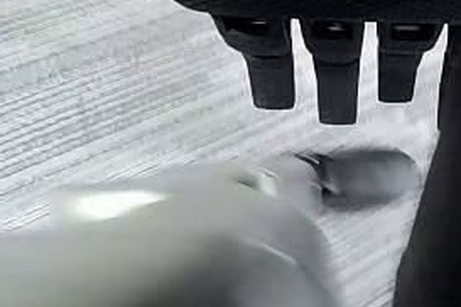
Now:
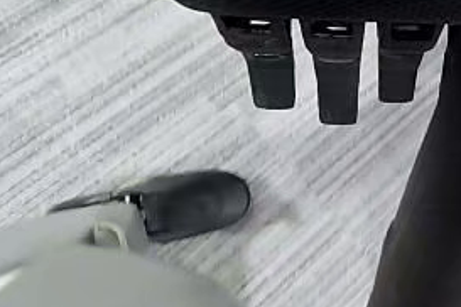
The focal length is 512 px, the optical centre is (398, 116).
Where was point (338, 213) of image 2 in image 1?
out of view
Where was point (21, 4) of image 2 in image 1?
hidden
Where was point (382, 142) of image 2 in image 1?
out of view
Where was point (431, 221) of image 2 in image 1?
on the gripper
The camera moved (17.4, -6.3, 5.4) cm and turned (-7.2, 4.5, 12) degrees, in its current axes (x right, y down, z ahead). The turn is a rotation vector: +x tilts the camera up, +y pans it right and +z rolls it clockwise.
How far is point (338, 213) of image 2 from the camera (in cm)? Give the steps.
Match in image 1: out of view, so can't triangulate
Depth by eye: about 65.0 cm
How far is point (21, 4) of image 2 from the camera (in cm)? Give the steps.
Match in image 1: hidden, so can't triangulate
Depth by eye: about 55.4 cm
